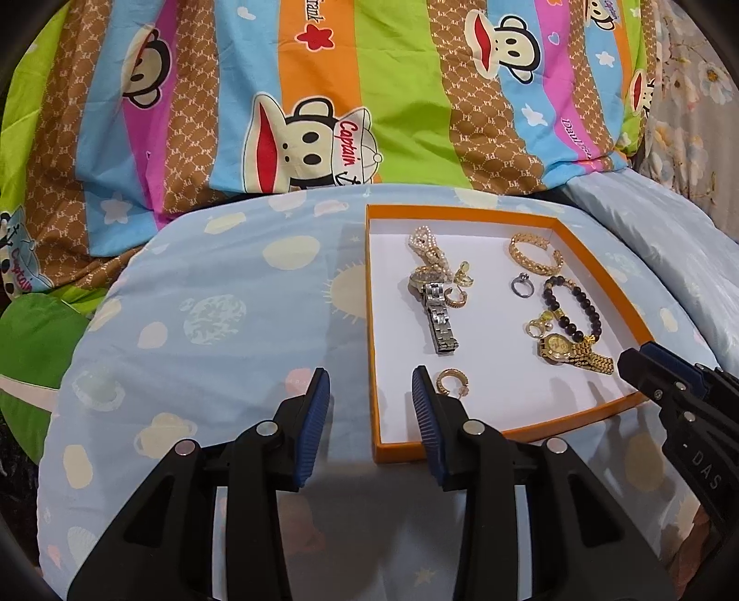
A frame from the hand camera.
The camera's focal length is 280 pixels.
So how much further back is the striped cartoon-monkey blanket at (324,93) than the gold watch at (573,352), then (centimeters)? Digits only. 20.2
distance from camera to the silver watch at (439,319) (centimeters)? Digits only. 17.8
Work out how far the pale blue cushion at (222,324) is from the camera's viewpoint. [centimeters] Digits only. 18.1
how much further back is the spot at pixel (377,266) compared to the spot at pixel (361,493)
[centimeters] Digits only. 11.8
